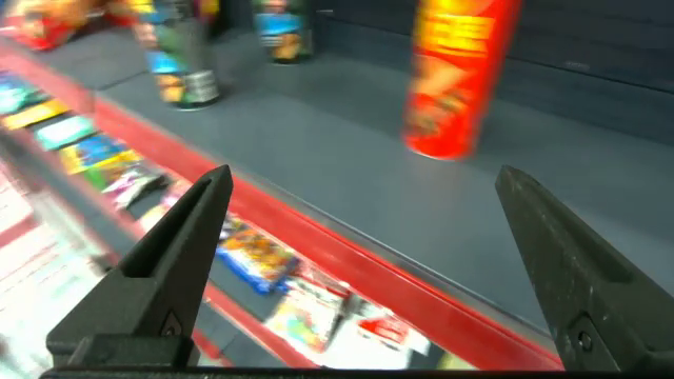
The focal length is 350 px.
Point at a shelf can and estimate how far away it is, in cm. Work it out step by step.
Position in the image: (289, 24)
Endpoints: (259, 33), (311, 27)
Apparent size = sqrt((311 - 259)**2 + (33 - 27)**2) = 52 px
Real size ~ 7.5 cm
Depth = focal length * real size / apparent size = 350 * 7.5 / 52 = 50.5 cm
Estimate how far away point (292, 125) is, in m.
0.404
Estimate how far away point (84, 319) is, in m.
0.071
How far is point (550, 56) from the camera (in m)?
0.400
